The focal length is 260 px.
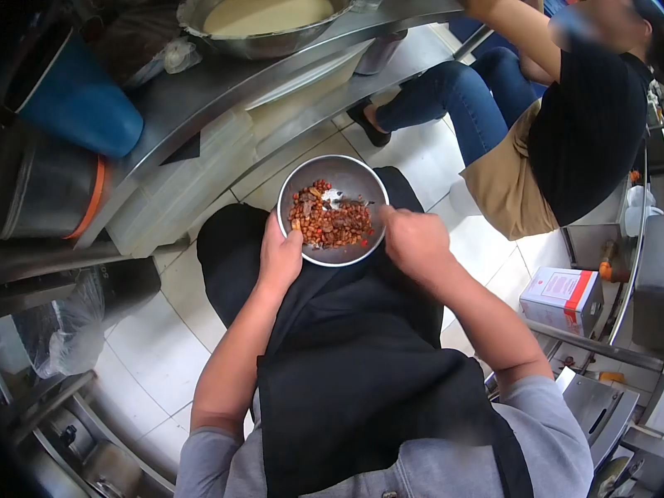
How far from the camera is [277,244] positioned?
0.38 meters

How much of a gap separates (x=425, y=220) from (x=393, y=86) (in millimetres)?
539

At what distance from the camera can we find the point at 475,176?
506mm

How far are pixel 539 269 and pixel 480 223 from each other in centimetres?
51.7

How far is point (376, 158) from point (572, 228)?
3.876ft

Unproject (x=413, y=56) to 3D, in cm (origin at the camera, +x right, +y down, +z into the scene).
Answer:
(25.4, -63.4, 62.9)

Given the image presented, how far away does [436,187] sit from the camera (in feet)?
2.75

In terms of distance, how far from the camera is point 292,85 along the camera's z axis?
1.206 ft

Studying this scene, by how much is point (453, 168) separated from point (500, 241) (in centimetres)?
36.0

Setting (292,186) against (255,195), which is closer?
(292,186)

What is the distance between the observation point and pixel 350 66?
0.51 metres

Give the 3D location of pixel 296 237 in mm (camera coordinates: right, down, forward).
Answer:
(-55, -17, 391)

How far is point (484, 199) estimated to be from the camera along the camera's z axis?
1.673 feet

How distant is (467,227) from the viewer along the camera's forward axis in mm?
851

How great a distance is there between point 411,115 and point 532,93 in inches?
14.44

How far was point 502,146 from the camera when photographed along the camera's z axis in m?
0.42

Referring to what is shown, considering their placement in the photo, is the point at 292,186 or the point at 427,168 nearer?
the point at 292,186

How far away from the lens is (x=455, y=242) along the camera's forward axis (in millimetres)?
866

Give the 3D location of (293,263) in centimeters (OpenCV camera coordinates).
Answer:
(-5.8, 2.1, 38.1)

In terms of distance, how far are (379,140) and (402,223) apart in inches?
21.52
